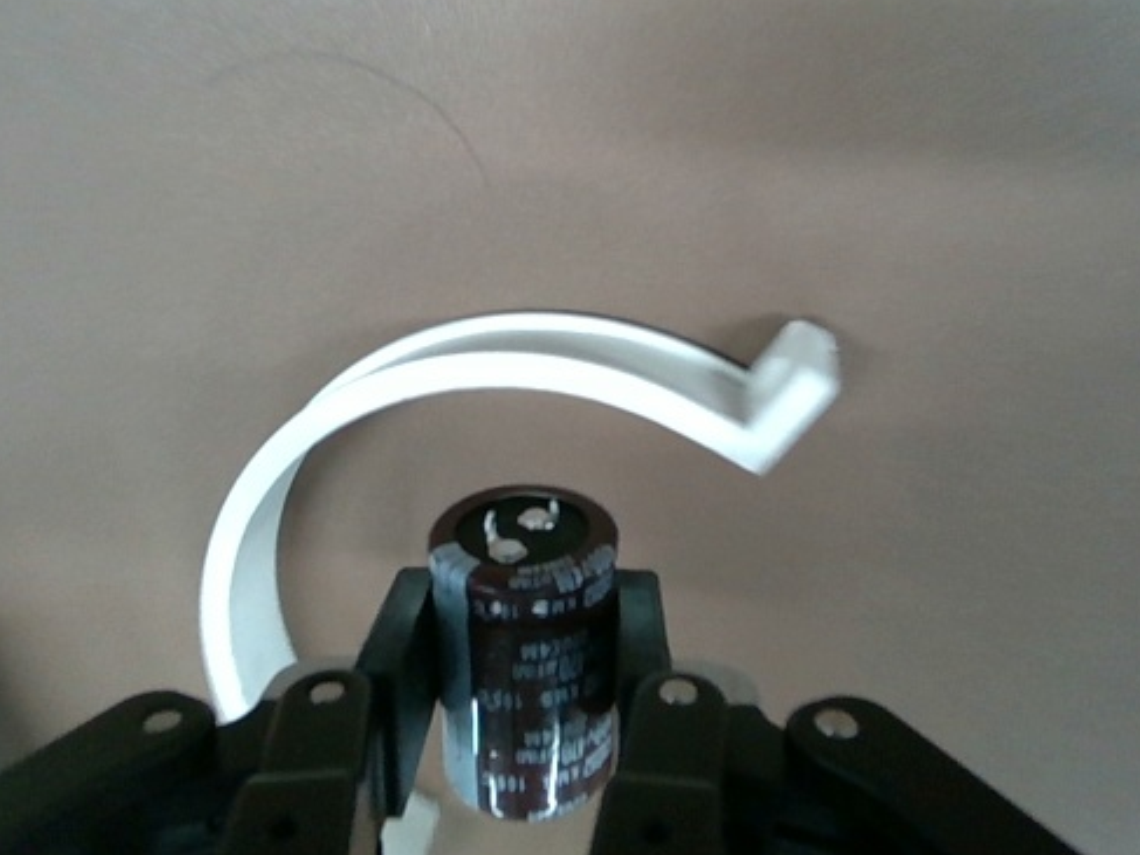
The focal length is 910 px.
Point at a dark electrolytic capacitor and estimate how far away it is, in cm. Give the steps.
Pixel: (523, 640)
Edges: (524, 486), (524, 818)
Size in pixels = 818 - 486 = 332 px
True size ~ 5.1 cm
Depth = focal length * true size / size in pixels = 910 * 5.1 / 332 = 14.0 cm
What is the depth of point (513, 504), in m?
0.147
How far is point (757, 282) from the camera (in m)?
0.192
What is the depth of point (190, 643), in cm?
24.5
